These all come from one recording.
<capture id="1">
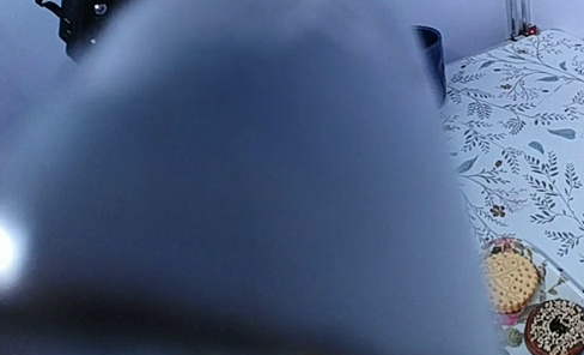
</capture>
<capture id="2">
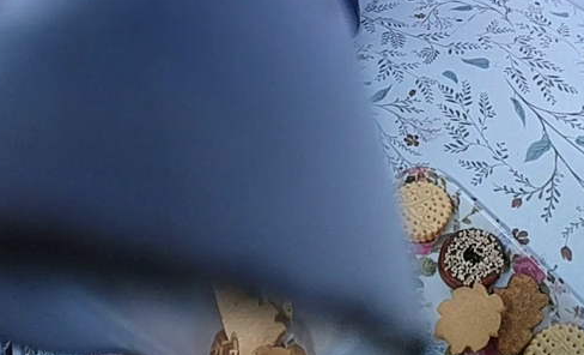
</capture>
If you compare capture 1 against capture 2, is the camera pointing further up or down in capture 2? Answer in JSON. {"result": "down"}
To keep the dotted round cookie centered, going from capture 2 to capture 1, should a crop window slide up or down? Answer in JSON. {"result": "down"}
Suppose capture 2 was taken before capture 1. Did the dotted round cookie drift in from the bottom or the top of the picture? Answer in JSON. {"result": "the top"}
